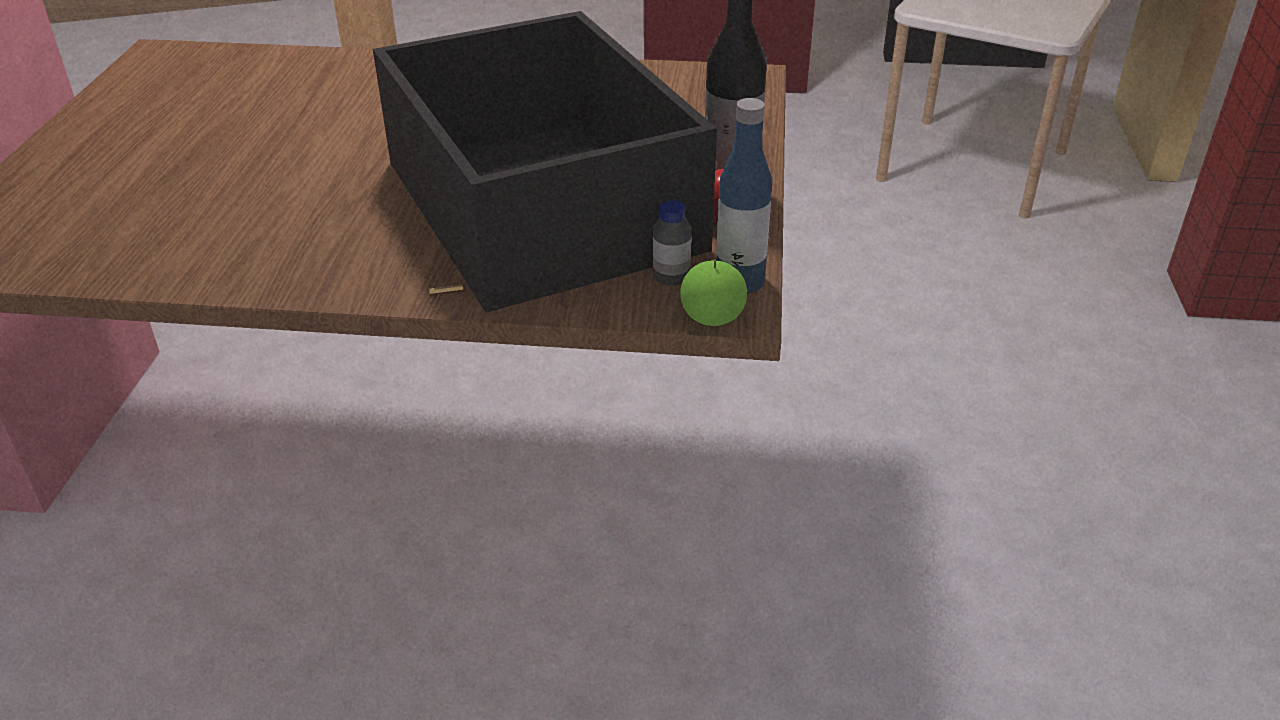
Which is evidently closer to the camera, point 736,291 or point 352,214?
point 736,291

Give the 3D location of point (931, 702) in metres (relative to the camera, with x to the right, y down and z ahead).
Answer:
(0.450, 0.529, 1.769)

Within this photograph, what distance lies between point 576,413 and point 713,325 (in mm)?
1037

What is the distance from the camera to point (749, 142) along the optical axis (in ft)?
4.127

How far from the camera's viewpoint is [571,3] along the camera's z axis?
13.220ft

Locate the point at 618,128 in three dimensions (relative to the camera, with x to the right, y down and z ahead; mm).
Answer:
(-30, -318, 1574)

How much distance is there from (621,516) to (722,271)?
897 mm

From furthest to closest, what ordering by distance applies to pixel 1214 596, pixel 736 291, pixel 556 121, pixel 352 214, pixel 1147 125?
1. pixel 1147 125
2. pixel 1214 596
3. pixel 556 121
4. pixel 352 214
5. pixel 736 291

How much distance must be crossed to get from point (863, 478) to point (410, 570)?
84.8 centimetres

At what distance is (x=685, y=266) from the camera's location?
4.498 ft

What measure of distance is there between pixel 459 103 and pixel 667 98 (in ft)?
1.148

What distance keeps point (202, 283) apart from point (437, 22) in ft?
8.953

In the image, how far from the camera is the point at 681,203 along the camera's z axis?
4.412 ft

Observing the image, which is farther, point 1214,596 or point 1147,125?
point 1147,125

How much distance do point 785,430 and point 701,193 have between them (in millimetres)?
971

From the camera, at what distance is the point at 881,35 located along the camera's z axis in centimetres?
379.7

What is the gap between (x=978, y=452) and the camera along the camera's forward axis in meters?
2.211

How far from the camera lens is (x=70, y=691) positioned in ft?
5.876

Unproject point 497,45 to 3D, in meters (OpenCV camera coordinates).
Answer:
(-0.196, -0.433, 1.577)

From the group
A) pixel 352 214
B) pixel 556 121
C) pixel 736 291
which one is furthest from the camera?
pixel 556 121

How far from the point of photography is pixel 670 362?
2.434 metres

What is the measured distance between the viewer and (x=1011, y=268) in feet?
8.889

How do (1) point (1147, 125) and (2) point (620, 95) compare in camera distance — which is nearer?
(2) point (620, 95)
